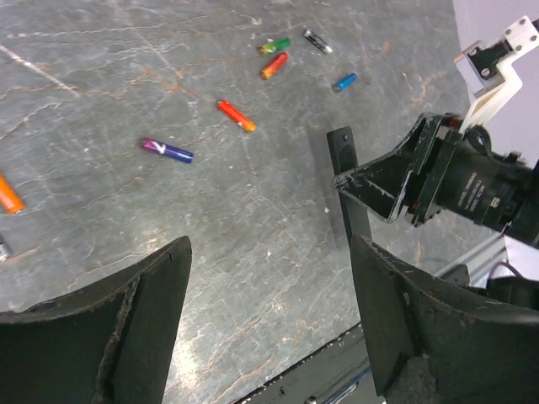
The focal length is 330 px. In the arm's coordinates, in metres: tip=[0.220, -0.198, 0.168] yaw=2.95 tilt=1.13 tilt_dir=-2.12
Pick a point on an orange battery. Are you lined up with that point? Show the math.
Orange battery: at (223, 104)
Spot straight below the gripper: (158, 248)
Gap right in the picture ≈ 0.052 m
Gap up in the picture ≈ 0.136 m
Picture right, in the arm's axes = (cos(yaw), sin(yaw)) = (cos(2.95), sin(2.95)) = (-0.982, 0.190)
Picture up, in the arm's axes = (-sin(yaw), cos(yaw)) = (-0.190, -0.982)
Move = gap right × picture right + gap up × picture up = 0.052 × (-0.982, 0.190) + 0.136 × (-0.190, -0.982) = (-0.077, -0.124) m
New position = tip + move = (0.220, -0.198) + (-0.077, -0.124) = (0.143, -0.322) m
Length of the move = √((-0.077)² + (-0.124)²) = 0.146 m
Lined up (within 0.02 m)? 0.146 ≥ 0.02, so no
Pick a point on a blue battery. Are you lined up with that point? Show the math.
Blue battery: at (341, 84)
Spot straight below the gripper: (158, 248)
Gap right in the picture ≈ 0.217 m
Gap up in the picture ≈ 0.206 m
Picture right, in the arm's axes = (cos(yaw), sin(yaw)) = (cos(2.95), sin(2.95)) = (-0.982, 0.190)
Picture up, in the arm's axes = (-sin(yaw), cos(yaw)) = (-0.190, -0.982)
Move = gap right × picture right + gap up × picture up = 0.217 × (-0.982, 0.190) + 0.206 × (-0.190, -0.982) = (-0.252, -0.161) m
New position = tip + move = (0.220, -0.198) + (-0.252, -0.161) = (-0.032, -0.359) m
Length of the move = √((-0.252)² + (-0.161)²) = 0.299 m
Lined up (within 0.02 m)? 0.299 ≥ 0.02, so no
